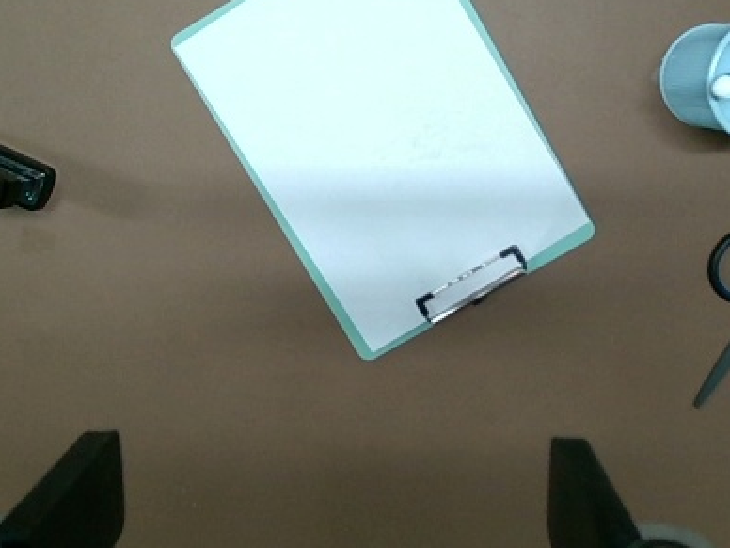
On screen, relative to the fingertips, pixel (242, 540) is lower.
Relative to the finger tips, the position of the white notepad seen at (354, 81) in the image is higher.
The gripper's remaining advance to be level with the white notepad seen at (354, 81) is 429 millimeters.
